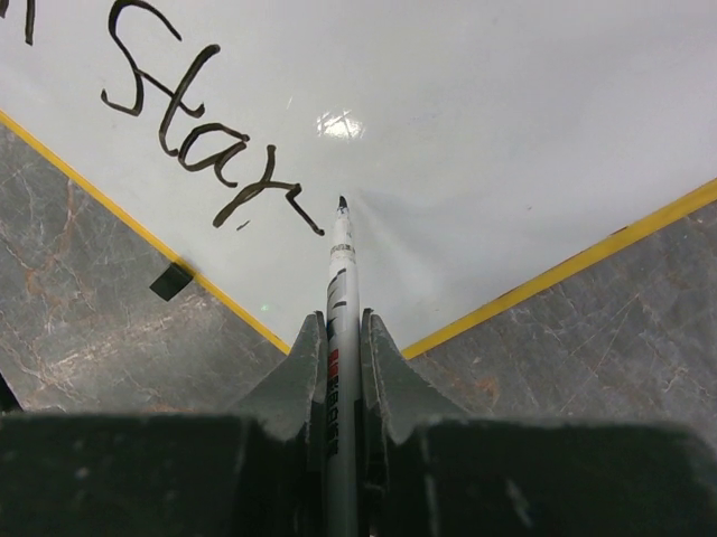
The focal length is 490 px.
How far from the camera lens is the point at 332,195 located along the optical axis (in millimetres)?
196

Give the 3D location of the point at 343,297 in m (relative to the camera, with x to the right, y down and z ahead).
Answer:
(-0.005, 0.009, 0.147)

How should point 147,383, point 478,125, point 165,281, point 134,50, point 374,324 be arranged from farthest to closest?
point 147,383, point 165,281, point 134,50, point 478,125, point 374,324

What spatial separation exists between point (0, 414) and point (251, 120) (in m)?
0.239

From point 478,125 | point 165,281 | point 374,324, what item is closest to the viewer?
point 374,324

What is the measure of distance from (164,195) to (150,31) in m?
0.075

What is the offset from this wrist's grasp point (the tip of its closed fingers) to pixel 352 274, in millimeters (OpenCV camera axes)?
(1, -15, 6)

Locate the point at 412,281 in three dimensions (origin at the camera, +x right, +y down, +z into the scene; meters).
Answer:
(0.023, 0.006, 0.209)

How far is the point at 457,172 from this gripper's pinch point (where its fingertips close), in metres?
0.067

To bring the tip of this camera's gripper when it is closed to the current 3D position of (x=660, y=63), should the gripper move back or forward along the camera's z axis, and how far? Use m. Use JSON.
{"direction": "back", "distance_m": 0.018}

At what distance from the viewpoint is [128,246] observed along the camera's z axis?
275 mm

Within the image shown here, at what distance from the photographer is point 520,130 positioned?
155mm

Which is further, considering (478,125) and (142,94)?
(142,94)

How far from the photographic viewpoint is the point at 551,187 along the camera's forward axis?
0.163 meters

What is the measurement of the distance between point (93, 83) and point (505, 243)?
182 millimetres

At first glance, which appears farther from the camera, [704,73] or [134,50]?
[134,50]

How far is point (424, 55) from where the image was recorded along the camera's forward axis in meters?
0.152

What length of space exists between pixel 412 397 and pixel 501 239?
114mm

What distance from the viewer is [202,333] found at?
28.9cm

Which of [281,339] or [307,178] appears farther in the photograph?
[281,339]

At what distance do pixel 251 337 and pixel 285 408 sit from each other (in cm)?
22.5

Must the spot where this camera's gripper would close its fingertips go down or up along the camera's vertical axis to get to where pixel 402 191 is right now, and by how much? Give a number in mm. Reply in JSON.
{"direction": "up", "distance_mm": 46}

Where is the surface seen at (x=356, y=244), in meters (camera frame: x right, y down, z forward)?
(-0.001, -0.010, 0.207)

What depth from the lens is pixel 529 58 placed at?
0.466 ft

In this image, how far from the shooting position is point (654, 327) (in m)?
0.336

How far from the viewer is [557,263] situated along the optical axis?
0.589 feet

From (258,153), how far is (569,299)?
231 mm
